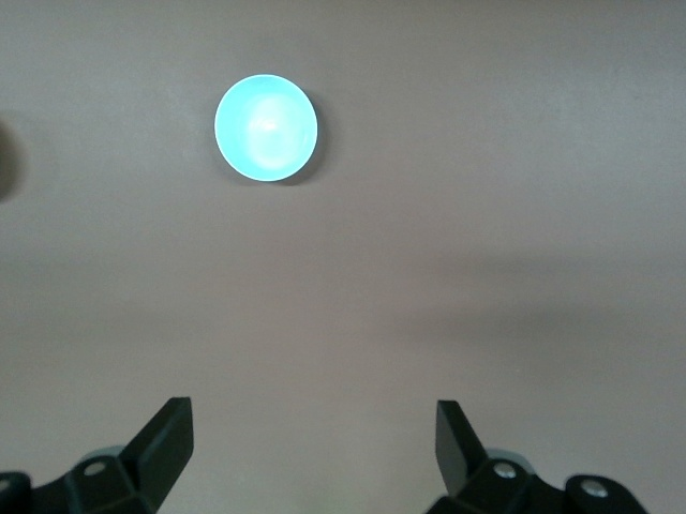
Does the surface at (375,63) lie farther from the camera than the surface at (345,492)? Reply YES or NO.
Answer:
NO.
Does the surface at (183,18) lie farther from the camera than the surface at (78,450)? Reply YES or NO.
Answer:
NO.
From the camera, how far is the surface at (651,344)? [millimetres] Reply in plain English.
Answer:
The camera is 562 millimeters from the surface at (651,344).
For the log: distance between the surface at (651,344) and the surface at (382,341)? [millimetres] Reply in plain English.
Answer:
My estimate is 368 millimeters.
Depth reading at the surface at (382,341)? [millimetres] Reply in plain English.
Answer:
Around 569 millimeters.
i need the depth for the surface at (507,334)
[millimetres] Reply in plain English.
Answer:
The camera is 565 millimeters from the surface at (507,334).
